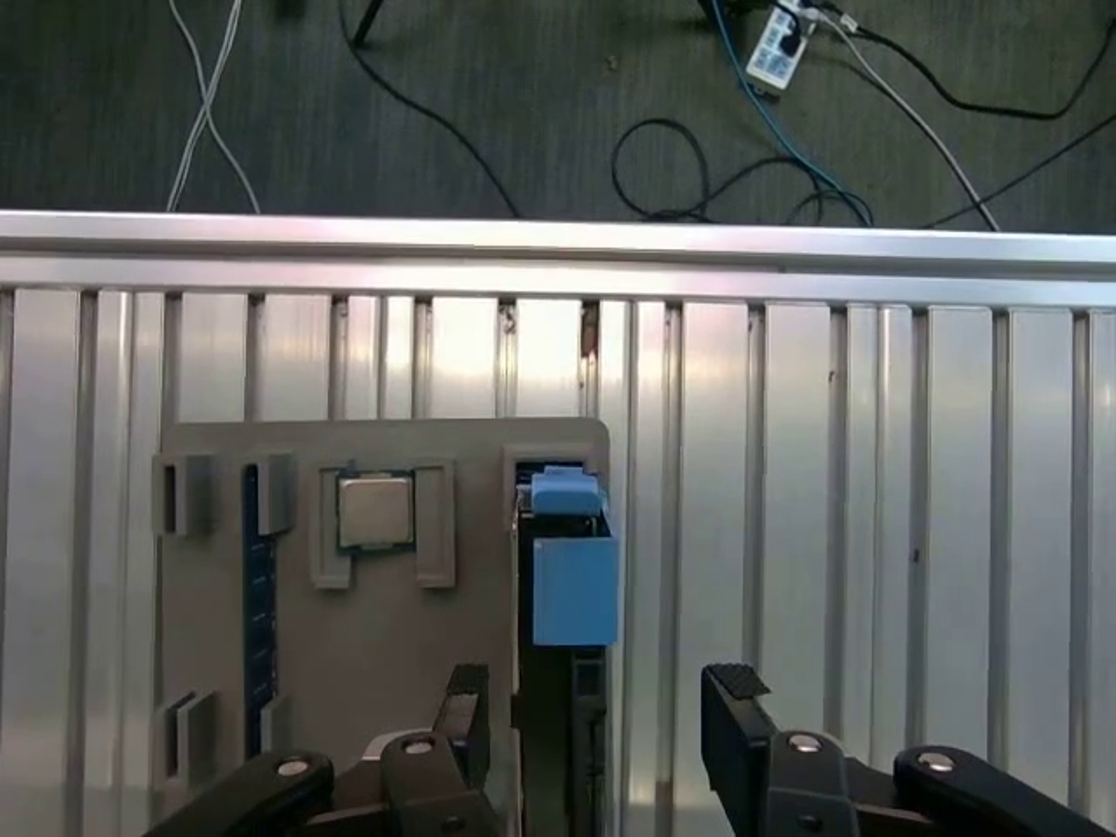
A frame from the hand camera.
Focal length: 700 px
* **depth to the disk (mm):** 169
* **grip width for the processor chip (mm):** 32
